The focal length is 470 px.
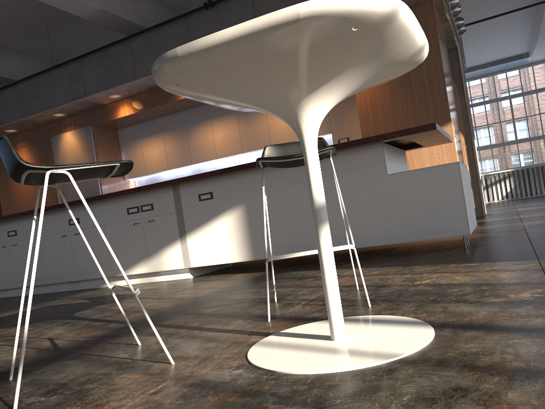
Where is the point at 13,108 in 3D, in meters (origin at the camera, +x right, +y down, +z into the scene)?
(-4.64, -1.77, 7.83)

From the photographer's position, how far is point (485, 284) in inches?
84.9

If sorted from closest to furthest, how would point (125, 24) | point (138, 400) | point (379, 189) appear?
1. point (138, 400)
2. point (379, 189)
3. point (125, 24)

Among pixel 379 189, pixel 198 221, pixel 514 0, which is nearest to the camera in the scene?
pixel 379 189

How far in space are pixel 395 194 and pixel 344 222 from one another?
54.8 inches

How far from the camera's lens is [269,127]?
23.2 feet

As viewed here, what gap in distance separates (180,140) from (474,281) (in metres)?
6.32

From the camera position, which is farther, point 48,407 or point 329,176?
point 329,176

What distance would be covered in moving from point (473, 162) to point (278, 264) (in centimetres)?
433

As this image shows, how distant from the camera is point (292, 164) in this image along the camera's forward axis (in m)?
2.28

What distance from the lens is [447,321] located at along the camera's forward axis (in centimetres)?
161

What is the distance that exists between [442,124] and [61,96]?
5.73 meters

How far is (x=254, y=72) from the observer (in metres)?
1.35

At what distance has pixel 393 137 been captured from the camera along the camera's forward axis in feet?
11.7

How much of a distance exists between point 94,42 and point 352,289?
7.61 metres

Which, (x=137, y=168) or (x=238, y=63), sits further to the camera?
(x=137, y=168)

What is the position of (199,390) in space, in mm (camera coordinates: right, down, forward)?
(-256, 484, 1304)

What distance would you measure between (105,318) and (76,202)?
2.50m

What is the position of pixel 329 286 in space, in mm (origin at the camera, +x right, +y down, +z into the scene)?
(124, 237, 1564)

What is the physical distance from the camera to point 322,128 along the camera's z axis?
6720mm

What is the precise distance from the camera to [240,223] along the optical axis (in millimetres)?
4285

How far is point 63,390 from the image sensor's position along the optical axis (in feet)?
4.93
